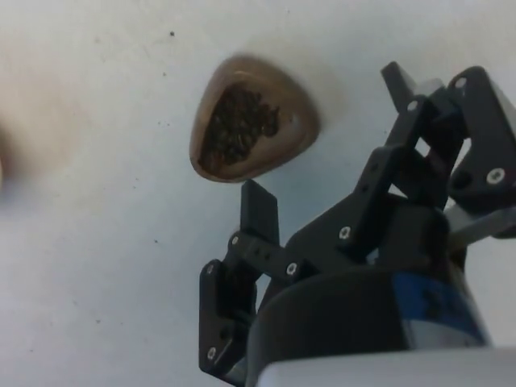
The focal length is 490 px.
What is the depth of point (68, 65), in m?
0.319
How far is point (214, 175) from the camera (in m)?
0.348
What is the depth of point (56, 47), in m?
0.311
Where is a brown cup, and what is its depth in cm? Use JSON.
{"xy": [253, 74], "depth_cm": 29.8}
